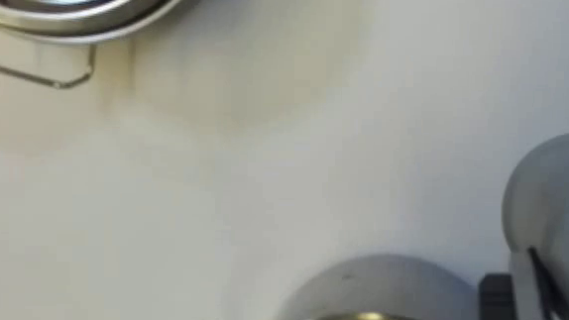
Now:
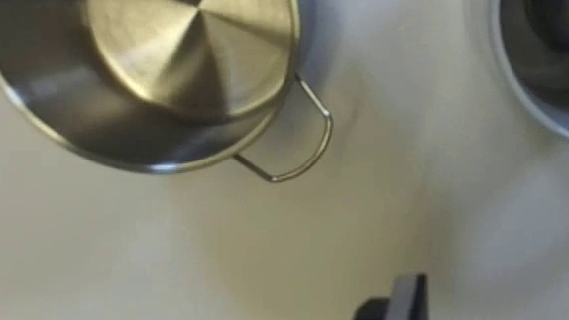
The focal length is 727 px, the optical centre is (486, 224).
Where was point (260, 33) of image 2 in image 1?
out of view
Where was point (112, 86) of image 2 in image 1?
out of view
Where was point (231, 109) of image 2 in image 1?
out of view
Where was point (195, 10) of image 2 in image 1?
out of view
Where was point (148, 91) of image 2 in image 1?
out of view
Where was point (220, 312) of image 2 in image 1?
out of view
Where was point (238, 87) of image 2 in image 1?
out of view
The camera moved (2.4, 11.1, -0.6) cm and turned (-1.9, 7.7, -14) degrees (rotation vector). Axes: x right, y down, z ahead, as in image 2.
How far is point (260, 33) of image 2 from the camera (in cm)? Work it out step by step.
In image 1: out of view, so can't triangulate
Depth ≈ 27.6 cm
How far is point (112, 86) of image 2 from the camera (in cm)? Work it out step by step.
In image 1: out of view, so can't triangulate
Depth ≈ 27.0 cm
